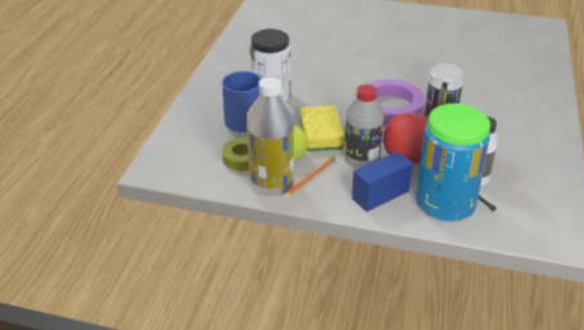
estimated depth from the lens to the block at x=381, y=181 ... 1.037 meters.
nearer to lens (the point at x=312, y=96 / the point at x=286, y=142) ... The point at x=286, y=142.
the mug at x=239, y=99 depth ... 1.167 meters.
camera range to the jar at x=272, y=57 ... 1.201 meters.
